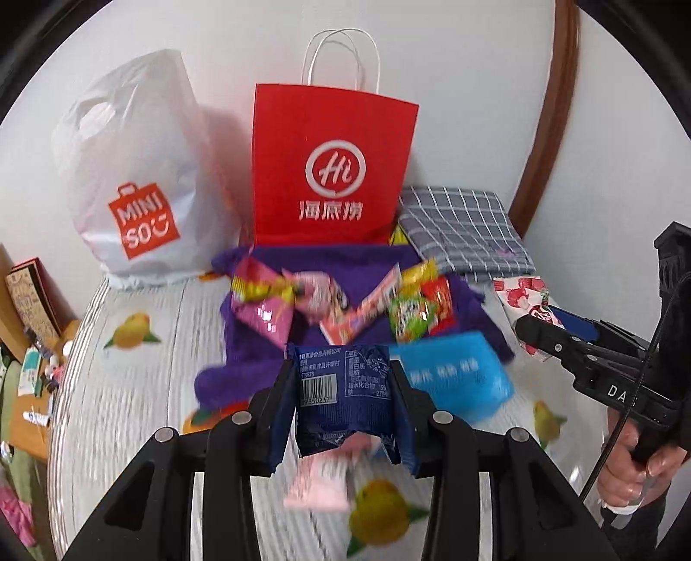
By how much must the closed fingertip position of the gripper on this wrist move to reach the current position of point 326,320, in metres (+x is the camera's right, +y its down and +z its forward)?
(-0.016, -0.011, 0.166)

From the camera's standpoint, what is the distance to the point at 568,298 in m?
0.520

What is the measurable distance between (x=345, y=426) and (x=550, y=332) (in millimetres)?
143

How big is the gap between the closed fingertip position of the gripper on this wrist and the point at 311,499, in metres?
0.131

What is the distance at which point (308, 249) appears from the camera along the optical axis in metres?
0.395

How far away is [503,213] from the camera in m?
0.554

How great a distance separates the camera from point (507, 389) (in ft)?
0.711

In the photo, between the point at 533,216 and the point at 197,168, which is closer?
the point at 197,168

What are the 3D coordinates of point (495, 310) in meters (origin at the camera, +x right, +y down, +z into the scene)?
(0.266, 0.018, 0.403)

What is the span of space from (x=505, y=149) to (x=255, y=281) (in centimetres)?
65.6

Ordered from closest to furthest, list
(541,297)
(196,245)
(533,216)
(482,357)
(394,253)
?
(541,297), (482,357), (196,245), (394,253), (533,216)

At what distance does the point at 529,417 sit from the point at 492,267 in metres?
0.274

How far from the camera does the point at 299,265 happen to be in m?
0.396

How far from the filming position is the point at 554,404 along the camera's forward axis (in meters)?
0.262

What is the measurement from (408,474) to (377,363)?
0.170 m

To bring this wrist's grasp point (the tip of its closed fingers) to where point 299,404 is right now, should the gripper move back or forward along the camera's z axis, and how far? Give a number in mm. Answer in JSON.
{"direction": "back", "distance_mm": 31}

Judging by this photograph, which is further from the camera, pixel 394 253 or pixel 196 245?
pixel 394 253

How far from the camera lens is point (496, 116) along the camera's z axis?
422 mm

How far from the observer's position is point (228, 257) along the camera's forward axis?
1.138ft

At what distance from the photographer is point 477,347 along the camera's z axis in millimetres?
252

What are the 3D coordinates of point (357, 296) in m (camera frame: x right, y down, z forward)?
(0.023, -0.005, 0.373)

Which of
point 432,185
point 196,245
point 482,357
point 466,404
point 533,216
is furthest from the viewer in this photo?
point 533,216

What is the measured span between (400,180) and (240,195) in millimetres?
270

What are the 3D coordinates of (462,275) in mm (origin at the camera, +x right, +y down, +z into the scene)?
(210, -42, 425)

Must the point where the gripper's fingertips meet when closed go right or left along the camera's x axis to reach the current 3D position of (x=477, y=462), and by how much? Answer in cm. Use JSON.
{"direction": "right", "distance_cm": 3.5}

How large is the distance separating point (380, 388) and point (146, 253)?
1.137ft

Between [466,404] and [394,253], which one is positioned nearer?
[466,404]
